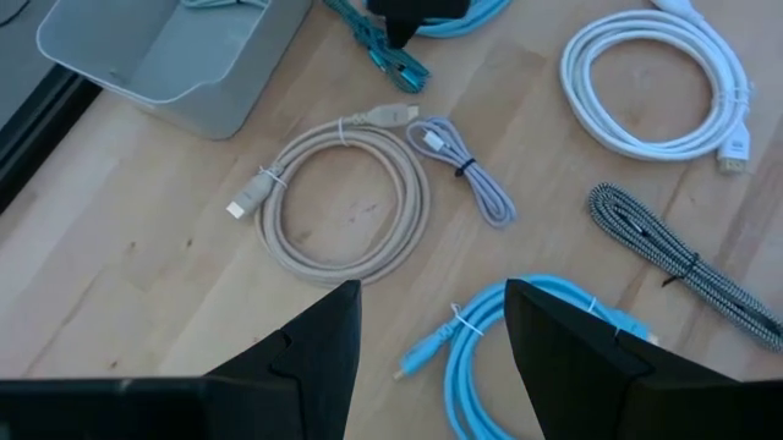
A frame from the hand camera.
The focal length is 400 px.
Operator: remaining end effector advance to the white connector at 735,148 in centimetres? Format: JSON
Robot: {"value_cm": 21.5}
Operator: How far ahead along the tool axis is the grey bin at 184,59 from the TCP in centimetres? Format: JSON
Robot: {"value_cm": 30.9}
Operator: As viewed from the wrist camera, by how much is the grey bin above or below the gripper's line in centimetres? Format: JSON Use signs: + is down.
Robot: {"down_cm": -7.6}
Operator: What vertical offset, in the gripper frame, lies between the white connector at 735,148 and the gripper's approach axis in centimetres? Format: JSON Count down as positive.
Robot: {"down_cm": -0.6}
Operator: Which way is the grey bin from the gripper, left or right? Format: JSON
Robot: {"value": "left"}
